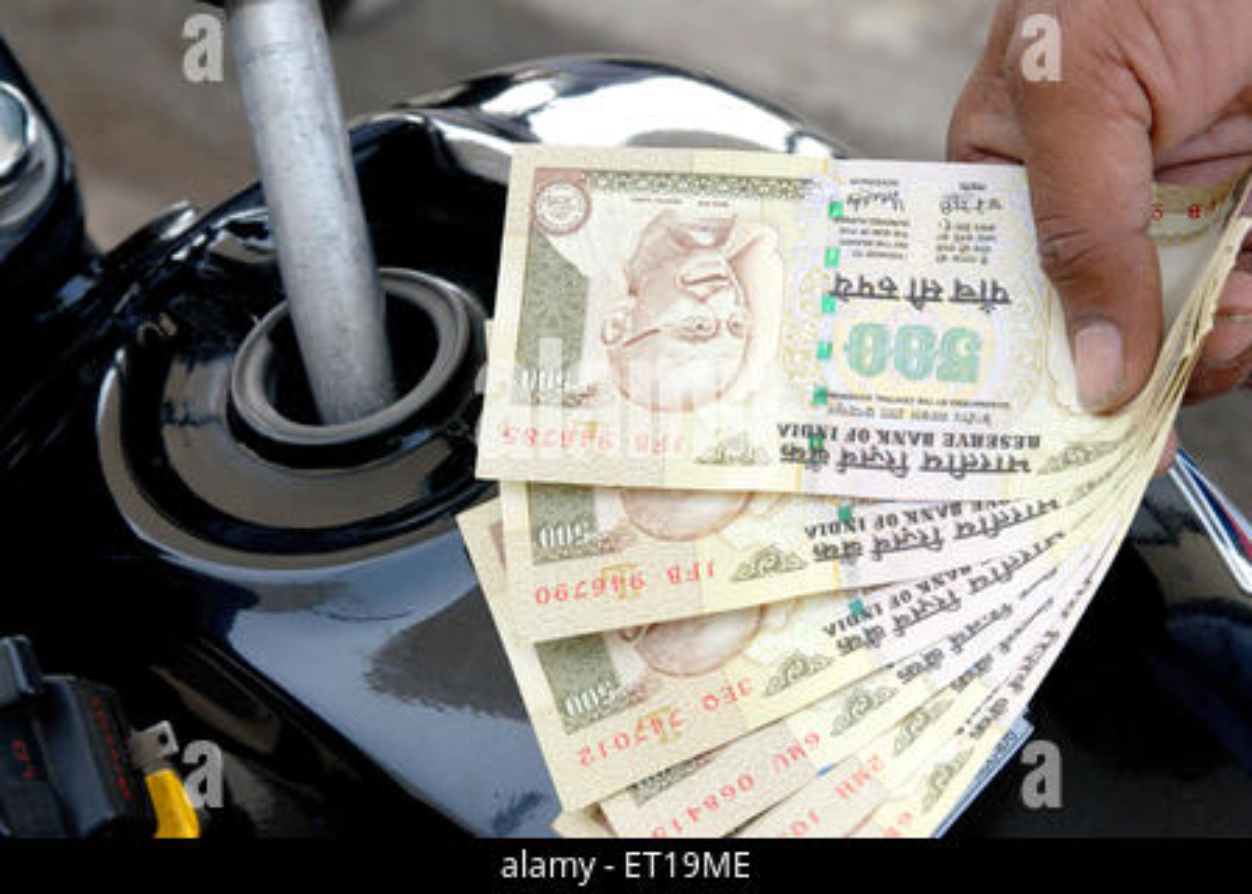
Query: How long is the indian currency note seen at 797,328, as best you can tell, in centimetres?
Result: 15.6
